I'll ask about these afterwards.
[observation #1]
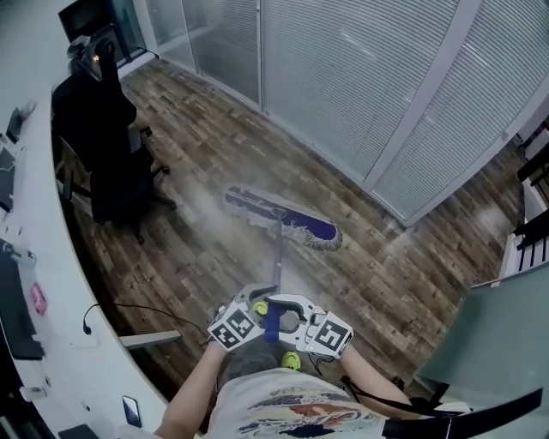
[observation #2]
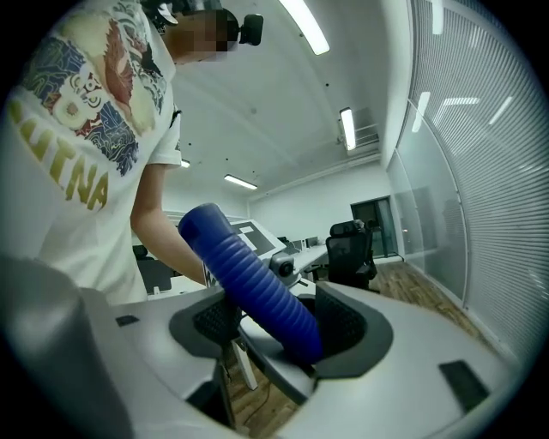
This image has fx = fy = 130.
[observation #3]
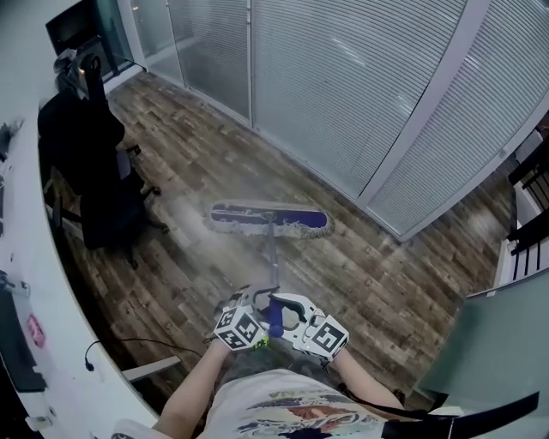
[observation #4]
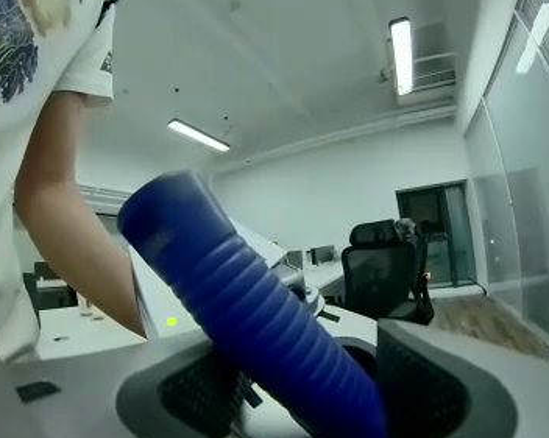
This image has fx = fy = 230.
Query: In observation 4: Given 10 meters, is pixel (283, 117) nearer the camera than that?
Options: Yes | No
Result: Yes
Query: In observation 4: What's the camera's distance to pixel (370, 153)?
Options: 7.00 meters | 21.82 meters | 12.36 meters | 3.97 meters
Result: 3.97 meters
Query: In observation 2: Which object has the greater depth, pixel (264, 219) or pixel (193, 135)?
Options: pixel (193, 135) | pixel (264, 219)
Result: pixel (264, 219)
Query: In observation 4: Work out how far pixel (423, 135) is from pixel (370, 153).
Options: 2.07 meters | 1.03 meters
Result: 1.03 meters
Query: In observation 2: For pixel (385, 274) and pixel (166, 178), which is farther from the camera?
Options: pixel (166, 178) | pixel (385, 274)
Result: pixel (166, 178)
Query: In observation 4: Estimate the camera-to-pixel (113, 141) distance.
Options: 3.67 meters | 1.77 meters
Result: 3.67 meters
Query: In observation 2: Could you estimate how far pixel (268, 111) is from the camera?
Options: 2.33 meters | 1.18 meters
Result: 2.33 meters
